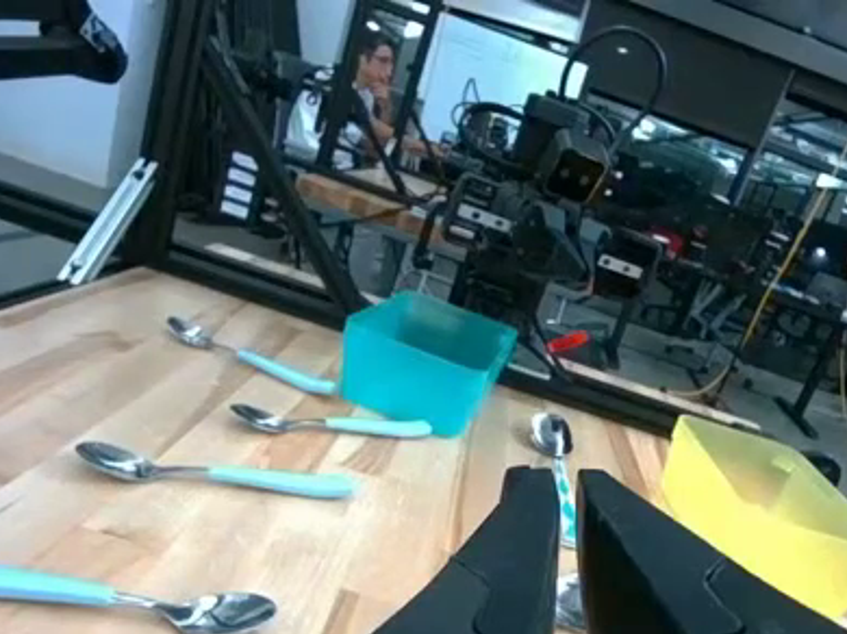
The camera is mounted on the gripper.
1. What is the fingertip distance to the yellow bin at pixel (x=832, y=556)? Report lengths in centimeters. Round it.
around 45 centimeters
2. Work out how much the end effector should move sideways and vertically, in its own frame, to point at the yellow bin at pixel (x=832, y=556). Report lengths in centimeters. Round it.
21 centimeters right, then 23 centimeters down
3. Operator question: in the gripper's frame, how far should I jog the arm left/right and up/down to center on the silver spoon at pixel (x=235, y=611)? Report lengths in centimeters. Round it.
13 centimeters left, then 15 centimeters down
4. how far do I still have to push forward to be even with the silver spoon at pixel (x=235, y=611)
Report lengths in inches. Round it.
around 6 inches
